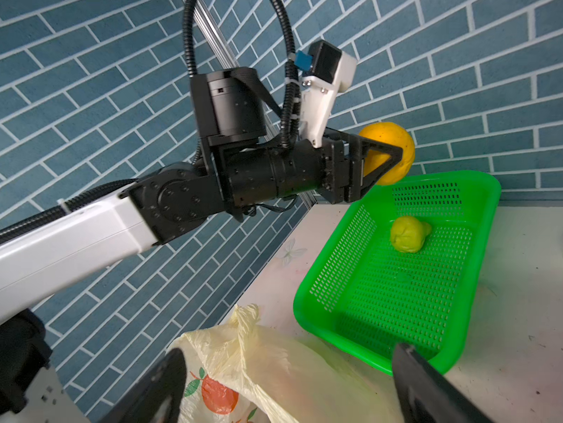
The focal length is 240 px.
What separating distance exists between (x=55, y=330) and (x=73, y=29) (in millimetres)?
620

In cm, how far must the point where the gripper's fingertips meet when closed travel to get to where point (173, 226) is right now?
15.6

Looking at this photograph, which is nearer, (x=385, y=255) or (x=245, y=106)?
(x=245, y=106)

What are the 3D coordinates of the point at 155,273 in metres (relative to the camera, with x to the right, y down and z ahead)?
(-0.342, 0.159, 0.643)

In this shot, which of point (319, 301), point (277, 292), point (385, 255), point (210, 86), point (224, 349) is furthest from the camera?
point (277, 292)

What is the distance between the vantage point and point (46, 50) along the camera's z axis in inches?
20.43

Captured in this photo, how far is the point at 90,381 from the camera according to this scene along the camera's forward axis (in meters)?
0.565

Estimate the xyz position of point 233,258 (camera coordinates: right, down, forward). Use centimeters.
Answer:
(-15.7, 14.6, 77.6)

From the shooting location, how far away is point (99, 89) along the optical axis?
569 mm

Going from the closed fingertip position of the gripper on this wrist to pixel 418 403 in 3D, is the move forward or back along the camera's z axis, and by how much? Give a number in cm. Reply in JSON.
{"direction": "back", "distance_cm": 2.1}

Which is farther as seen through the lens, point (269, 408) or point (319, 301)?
point (319, 301)

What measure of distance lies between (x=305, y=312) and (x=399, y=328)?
0.161 metres

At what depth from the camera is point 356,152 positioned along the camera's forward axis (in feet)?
0.793

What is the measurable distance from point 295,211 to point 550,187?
66.5 centimetres

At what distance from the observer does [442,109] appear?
464 mm

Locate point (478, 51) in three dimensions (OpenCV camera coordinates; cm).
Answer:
(31.2, -23.7, 38.2)

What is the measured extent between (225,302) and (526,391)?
27.19 inches

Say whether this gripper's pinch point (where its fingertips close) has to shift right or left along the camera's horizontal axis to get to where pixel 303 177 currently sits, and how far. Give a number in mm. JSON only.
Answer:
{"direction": "right", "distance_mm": 22}

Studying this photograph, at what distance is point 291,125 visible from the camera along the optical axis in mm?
238

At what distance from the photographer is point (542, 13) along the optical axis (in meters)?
0.320

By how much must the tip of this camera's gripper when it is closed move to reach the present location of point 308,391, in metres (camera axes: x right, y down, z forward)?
(0.029, 0.135, 0.167)

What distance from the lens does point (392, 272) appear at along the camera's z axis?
484 mm

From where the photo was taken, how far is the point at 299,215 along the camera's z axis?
0.938 m

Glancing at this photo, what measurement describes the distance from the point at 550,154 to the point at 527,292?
0.756 ft

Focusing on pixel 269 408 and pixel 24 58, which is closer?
pixel 269 408

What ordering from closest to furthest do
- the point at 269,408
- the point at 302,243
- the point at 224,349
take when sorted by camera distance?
the point at 269,408
the point at 224,349
the point at 302,243

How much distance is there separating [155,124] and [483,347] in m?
0.792
